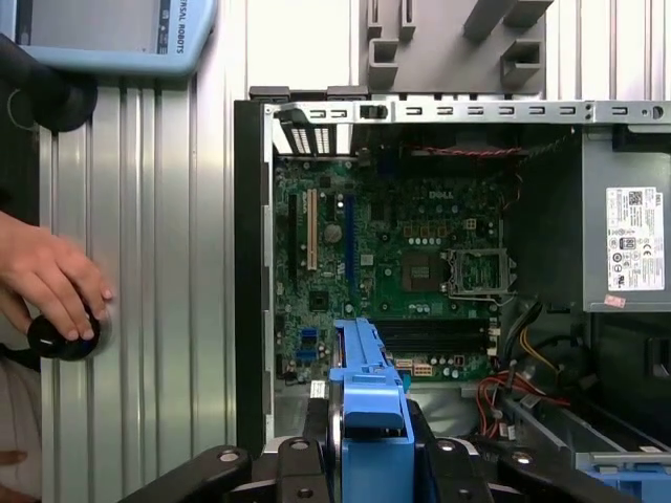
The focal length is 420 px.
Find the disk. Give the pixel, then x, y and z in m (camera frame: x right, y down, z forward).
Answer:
(368, 413), at (0.010, 0.046, 0.120)

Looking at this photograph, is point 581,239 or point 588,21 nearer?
point 581,239

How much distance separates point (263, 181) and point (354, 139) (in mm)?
116

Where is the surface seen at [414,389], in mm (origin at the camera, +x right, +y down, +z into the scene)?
(89, 148, 463)

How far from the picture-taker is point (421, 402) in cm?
46.3

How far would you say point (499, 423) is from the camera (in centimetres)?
42.5

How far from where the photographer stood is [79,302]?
0.43 m

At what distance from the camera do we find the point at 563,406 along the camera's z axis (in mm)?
415

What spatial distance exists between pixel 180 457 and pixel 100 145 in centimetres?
37.1

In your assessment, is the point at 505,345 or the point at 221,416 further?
the point at 221,416

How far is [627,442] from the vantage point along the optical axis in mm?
333

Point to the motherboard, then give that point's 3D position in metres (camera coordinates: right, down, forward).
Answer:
(315, 263), at (-0.021, 0.007, 0.439)

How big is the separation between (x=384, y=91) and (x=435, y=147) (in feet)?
0.62

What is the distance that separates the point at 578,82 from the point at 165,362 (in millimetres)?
571

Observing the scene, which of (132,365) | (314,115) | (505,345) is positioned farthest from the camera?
(132,365)

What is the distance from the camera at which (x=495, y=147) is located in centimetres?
30.7

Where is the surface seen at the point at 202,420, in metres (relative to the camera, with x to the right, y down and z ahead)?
(-0.152, 0.188, 0.473)

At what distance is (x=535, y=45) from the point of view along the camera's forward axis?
0.42 m

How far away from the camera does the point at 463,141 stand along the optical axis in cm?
30.7
